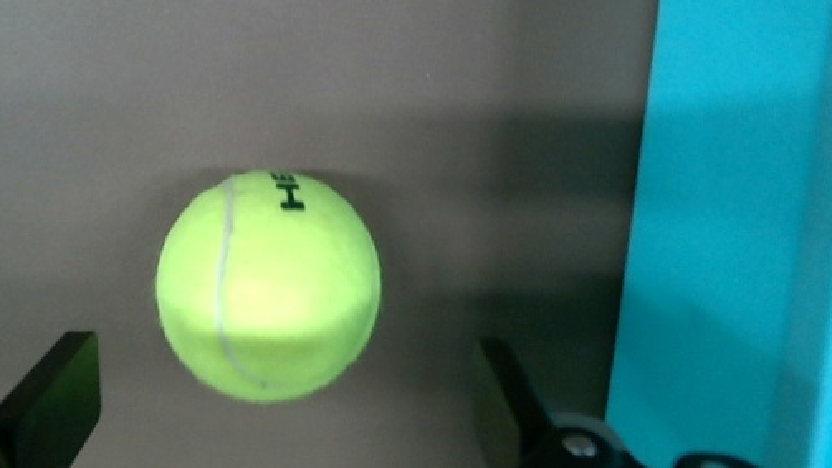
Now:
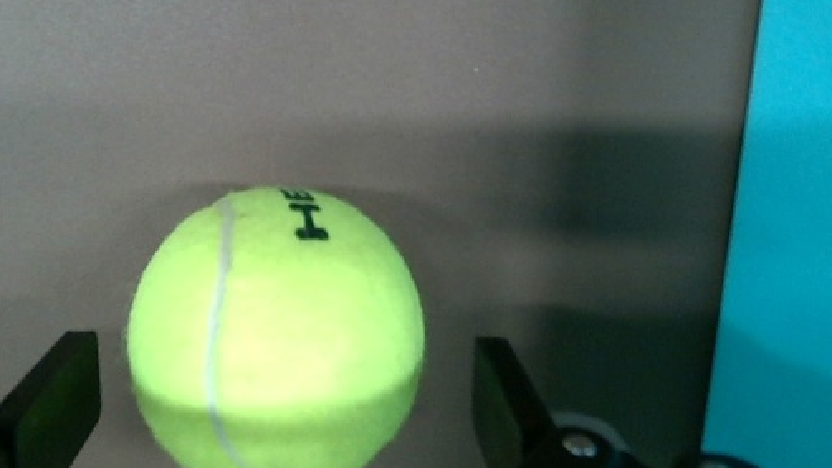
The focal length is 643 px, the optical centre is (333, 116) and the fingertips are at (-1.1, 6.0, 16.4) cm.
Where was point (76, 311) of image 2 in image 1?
[111, 271]
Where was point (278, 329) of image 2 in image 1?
[267, 274]
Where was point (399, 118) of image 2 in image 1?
[366, 114]
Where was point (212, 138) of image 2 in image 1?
[217, 132]
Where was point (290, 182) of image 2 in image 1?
[278, 167]
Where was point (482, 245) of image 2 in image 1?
[433, 217]
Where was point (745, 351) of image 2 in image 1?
[644, 299]
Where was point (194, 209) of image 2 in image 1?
[204, 188]
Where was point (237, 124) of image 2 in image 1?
[237, 121]
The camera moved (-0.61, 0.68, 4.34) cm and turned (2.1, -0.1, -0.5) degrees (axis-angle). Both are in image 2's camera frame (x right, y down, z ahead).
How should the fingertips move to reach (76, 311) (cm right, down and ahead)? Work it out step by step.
Same point in image 1: (111, 271)
Lens distortion: small
Without the rotation = (111, 271) rotated by (-2.1, 0.1, 0.5) degrees = (109, 294)
Disparity in x = 109 - 76 = 33 px
Pixels from centre = 109 - 333 = -224 px
Depth = (focal length * move right - pixels from centre * move ahead) / disparity = (643 * (-0.61) - (-224) * 4.34) / 33 = (-392.23 - (-972.16)) / 33 = 579.93 / 33 = 17.6 cm
Right of the camera = (x - centre x) * depth / focal length = (76 - 333) * 17.6 / 643 = -7.0 cm
Down from the camera = (y - centre y) * depth / focal length = (311 - 116) * 17.6 / 643 = 5.3 cm
Offset = (right, down, depth) - fingertips = (-7.0, 5.3, 17.6) - (-1.1, 6.0, 16.4) = (-5.9, -0.7, 1.2) cm
Between the fingers? no
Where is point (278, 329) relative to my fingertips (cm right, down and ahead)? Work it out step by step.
Same point in image 1: (267, 274)
Lens distortion: small
Without the rotation = (267, 274) rotated by (-2.1, 0.1, 0.5) degrees = (266, 299)
Disparity in y = 299 - 329 = -30 px
Pixels from centre = 299 - 116 = 183 px
Depth = (focal length * move down - pixels from centre * move ahead) / disparity = (643 * 0.68 - 183 * 4.34) / (-30) = (437.24 - 794.22) / (-30) = -356.98 / (-30) = 11.9 cm
Right of the camera = (x - centre x) * depth / focal length = (278 - 333) * 11.9 / 643 = -1.0 cm
Down from the camera = (y - centre y) * depth / focal length = (329 - 116) * 11.9 / 643 = 3.9 cm
Offset = (right, down, depth) - fingertips = (-1.0, 3.9, 11.9) - (-1.1, 6.0, 16.4) = (0.1, -2.1, -4.5) cm
Between the fingers? no
